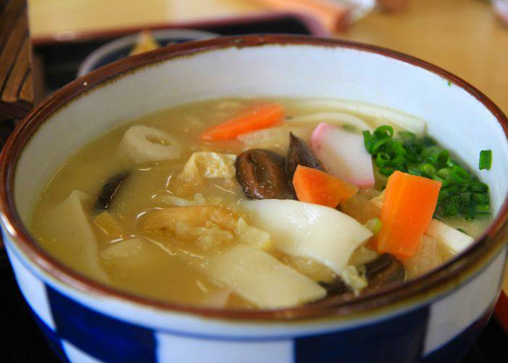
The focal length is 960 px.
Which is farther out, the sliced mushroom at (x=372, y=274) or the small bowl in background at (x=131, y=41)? The small bowl in background.
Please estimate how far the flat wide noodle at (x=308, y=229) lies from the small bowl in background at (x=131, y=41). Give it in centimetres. Approximately 23.2 cm.
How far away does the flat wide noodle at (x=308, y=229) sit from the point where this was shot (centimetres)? Approximately 29.6 cm.
